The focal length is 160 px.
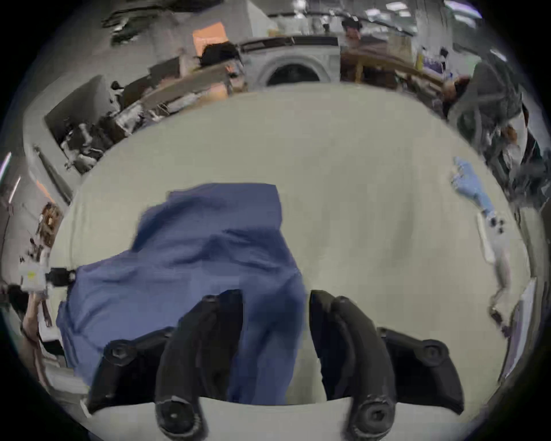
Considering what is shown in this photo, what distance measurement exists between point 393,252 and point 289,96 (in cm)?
43.0

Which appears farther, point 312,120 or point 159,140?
point 159,140

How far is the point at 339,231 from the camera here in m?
0.145

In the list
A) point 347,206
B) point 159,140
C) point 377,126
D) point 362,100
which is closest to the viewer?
point 347,206

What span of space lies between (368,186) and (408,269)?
10.0cm

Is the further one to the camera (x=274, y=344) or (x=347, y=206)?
(x=347, y=206)

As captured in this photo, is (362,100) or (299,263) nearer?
(299,263)

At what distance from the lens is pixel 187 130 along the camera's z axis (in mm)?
344

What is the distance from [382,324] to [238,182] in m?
0.216

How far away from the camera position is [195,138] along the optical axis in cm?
30.0

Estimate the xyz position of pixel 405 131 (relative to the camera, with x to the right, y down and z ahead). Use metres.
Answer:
(0.250, -0.172, 0.215)

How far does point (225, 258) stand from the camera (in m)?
0.159

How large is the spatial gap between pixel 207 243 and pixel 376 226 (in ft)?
0.564

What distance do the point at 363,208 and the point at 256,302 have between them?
13.6 cm

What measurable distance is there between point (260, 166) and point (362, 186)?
0.131 m

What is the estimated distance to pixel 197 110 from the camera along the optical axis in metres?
0.440

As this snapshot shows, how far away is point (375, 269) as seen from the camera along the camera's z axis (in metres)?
0.121

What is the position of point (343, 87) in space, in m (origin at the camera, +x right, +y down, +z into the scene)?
(0.213, -0.415, 0.366)

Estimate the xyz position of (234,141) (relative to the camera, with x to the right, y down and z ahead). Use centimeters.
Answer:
(-7.2, -13.6, 25.6)

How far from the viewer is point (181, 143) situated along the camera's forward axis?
30.5cm

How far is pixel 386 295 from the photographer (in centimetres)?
10.7

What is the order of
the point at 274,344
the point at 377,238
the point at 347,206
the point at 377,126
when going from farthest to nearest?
the point at 377,126 → the point at 347,206 → the point at 377,238 → the point at 274,344

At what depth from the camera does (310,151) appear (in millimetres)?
210
